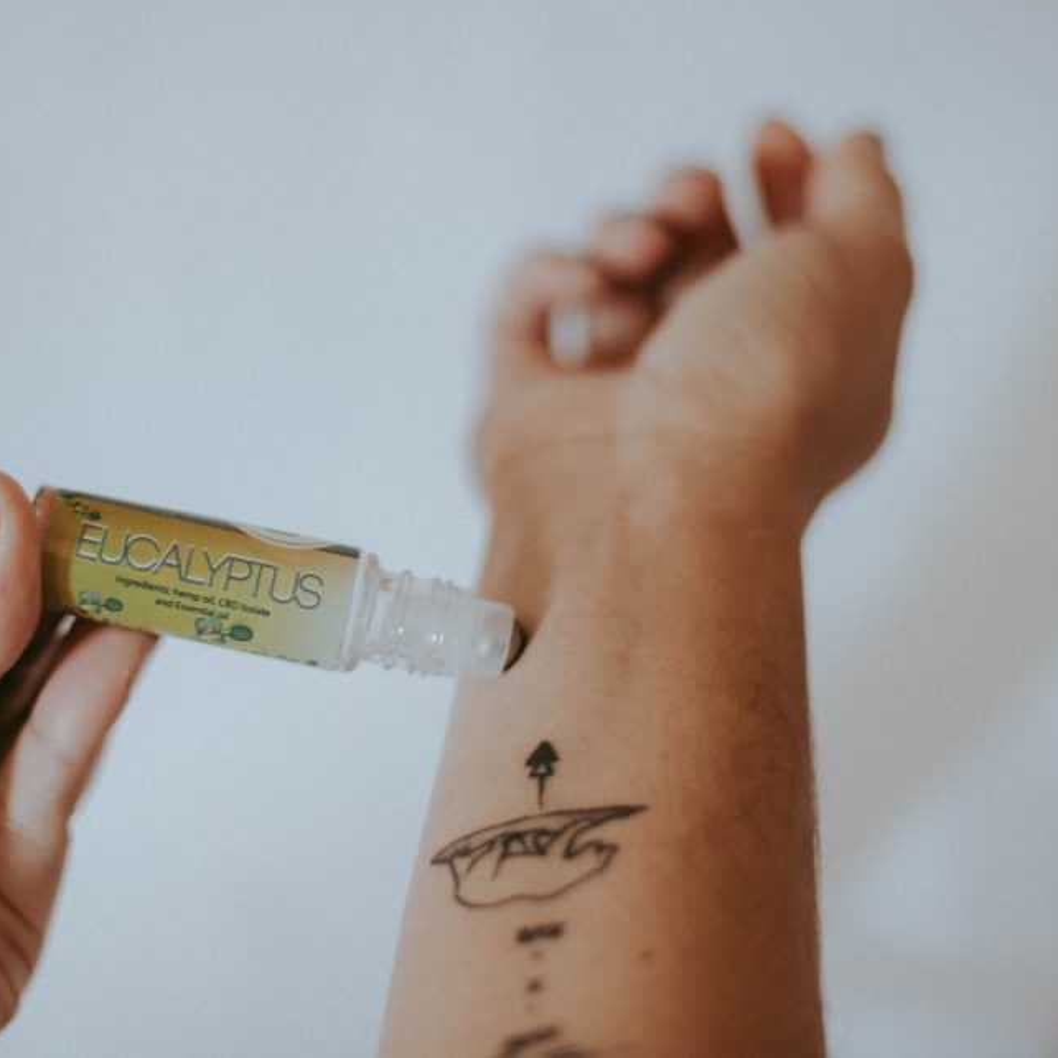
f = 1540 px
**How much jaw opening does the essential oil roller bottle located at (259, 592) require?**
approximately 18 mm

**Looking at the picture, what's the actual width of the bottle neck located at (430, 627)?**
approximately 16 mm

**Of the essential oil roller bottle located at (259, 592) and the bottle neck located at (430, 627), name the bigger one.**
the essential oil roller bottle

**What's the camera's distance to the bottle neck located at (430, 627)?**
approximately 251 mm

